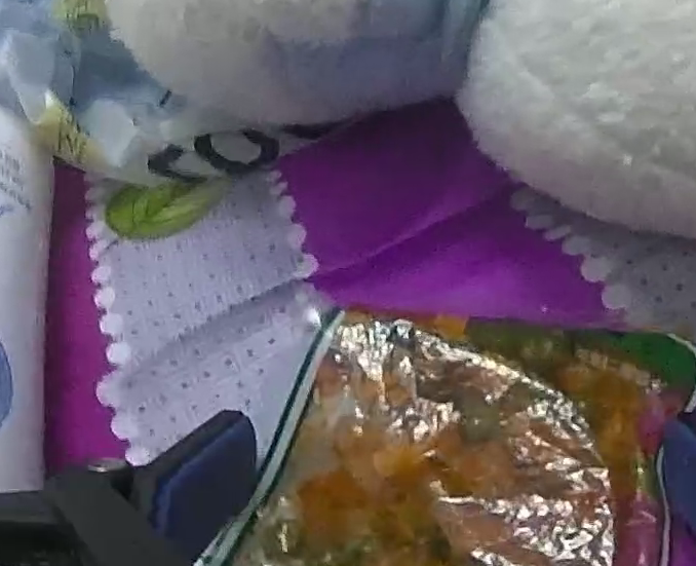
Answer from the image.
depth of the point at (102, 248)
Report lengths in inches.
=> 8.9 in.
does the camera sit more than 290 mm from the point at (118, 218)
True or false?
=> False.
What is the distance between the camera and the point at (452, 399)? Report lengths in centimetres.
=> 14.8 cm.
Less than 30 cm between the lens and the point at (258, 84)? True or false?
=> True.
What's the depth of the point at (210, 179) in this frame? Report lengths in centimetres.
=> 23.5 cm.
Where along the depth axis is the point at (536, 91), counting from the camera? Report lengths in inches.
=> 5.9 in.
